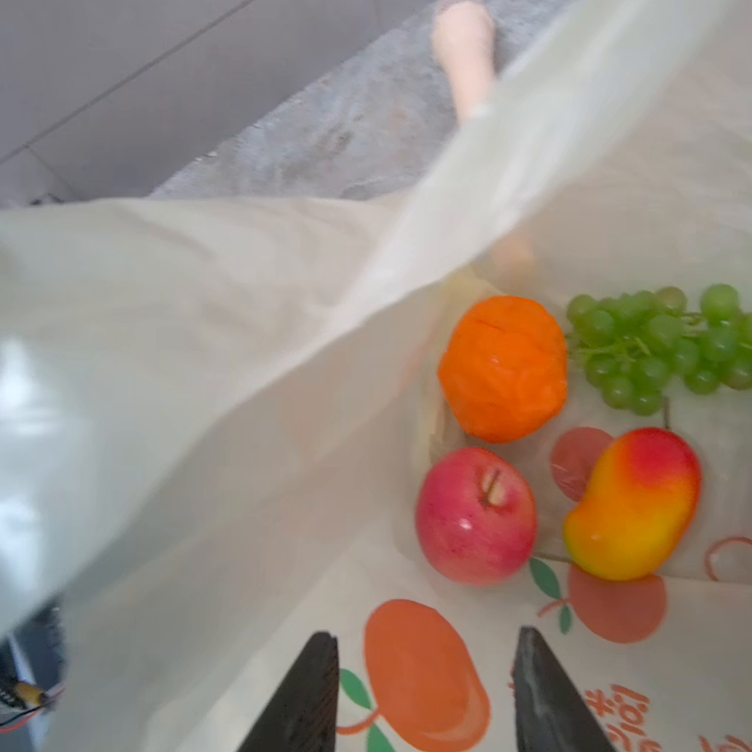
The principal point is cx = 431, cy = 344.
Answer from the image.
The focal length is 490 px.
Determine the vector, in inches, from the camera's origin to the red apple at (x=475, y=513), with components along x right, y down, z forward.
(1.0, 2.5, 8.8)
